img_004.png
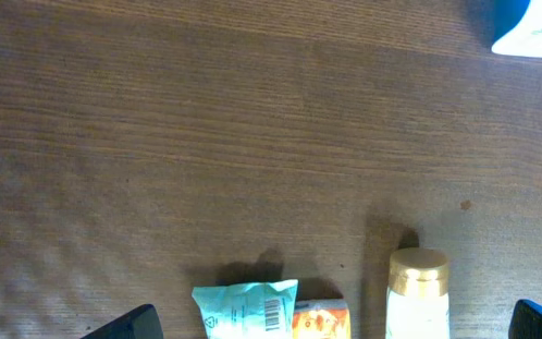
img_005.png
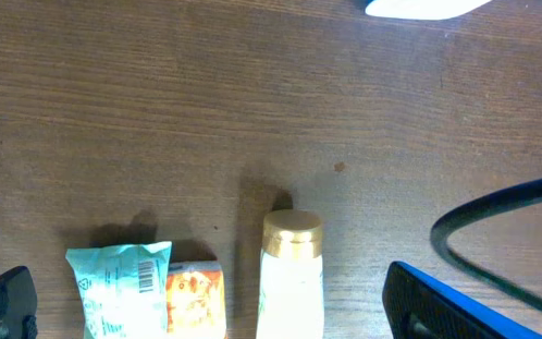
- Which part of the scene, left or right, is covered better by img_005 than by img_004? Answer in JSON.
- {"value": "right"}
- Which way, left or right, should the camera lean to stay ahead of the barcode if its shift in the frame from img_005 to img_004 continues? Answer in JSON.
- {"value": "right"}
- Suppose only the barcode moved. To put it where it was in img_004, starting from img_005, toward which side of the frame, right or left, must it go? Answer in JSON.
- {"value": "right"}
